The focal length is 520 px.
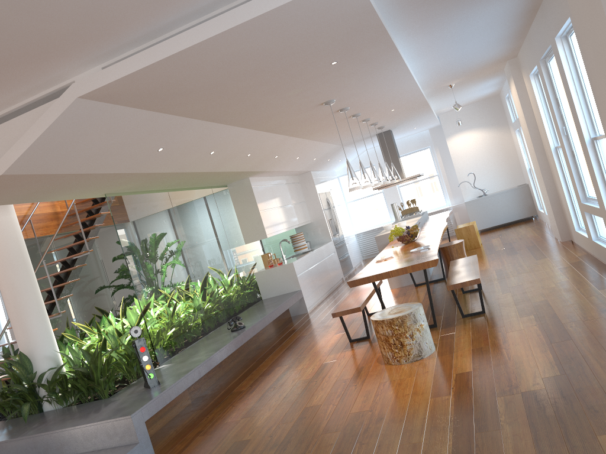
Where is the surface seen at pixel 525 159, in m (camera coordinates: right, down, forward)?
(4.36, -1.33, 10.31)

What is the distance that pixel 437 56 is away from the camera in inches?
231

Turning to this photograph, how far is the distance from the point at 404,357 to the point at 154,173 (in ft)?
9.63

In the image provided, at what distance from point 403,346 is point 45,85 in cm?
328

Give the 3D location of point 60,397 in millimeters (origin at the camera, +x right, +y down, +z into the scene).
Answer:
(-2268, 1594, 4899)

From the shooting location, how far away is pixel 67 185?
4.45 meters

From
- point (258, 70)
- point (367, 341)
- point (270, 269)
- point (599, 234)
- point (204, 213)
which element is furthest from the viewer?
point (270, 269)

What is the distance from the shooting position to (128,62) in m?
3.08

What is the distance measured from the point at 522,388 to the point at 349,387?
1.41 metres

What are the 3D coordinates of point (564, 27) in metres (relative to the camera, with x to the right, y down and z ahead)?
(2.26, -1.73, 4.54)

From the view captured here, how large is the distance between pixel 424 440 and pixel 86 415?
9.40 ft

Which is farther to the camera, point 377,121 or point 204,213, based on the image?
point 377,121

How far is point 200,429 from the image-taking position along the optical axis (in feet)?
14.1

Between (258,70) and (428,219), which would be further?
(428,219)

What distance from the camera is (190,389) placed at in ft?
17.2

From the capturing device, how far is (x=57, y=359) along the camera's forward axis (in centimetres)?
515

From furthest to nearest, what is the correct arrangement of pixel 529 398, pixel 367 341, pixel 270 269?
pixel 270 269 > pixel 367 341 > pixel 529 398

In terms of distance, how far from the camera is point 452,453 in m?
2.76

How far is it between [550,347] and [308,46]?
8.99 ft

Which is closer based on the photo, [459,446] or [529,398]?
[459,446]

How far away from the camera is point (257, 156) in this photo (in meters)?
6.95

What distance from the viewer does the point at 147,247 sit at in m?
5.89

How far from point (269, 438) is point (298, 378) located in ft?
4.00
